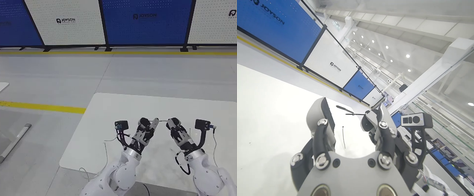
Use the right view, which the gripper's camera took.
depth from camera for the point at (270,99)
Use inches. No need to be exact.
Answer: ~11 in
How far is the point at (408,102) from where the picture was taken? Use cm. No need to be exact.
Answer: ~296 cm
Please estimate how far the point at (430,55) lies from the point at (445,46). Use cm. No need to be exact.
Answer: ~48 cm
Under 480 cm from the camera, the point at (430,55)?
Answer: Yes
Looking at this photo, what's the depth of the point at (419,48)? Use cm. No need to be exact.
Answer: ~313 cm
